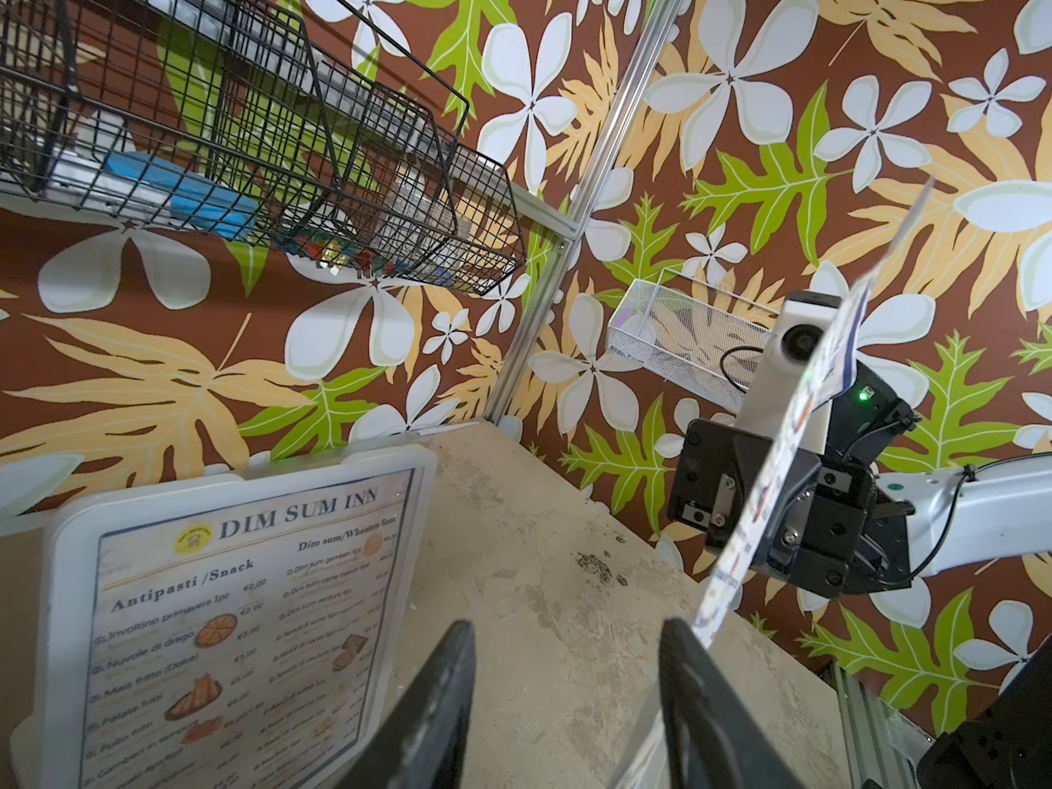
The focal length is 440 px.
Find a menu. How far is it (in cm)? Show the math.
Pixel: (241, 598)
Edge pixels: (91, 629), (380, 629)
Size in the image = 380 - 91 = 289 px
Real size ≈ 15.0 cm
Distance = focal length × real size / size in the image = 440 × 15.0 / 289 = 22.8 cm
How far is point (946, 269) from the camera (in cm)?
60.9
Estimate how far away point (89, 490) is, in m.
0.402
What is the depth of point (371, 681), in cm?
30.5
